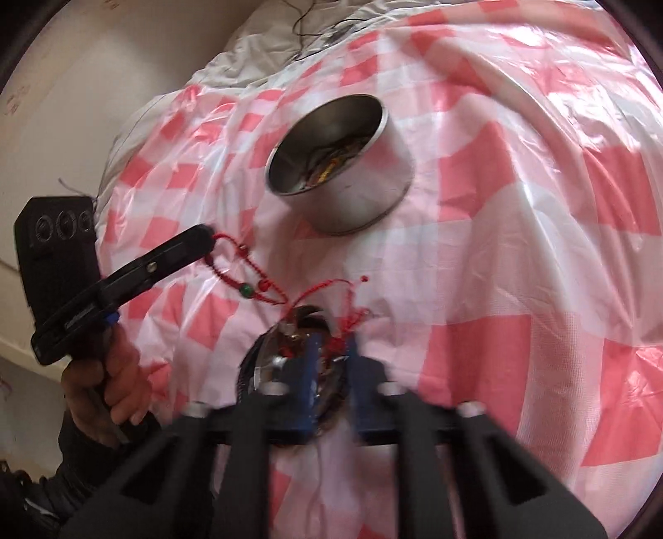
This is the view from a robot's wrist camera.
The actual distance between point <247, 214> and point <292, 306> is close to 15 centimetres.
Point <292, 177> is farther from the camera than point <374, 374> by 10 centimetres.
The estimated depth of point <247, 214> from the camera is 28 centimetres.
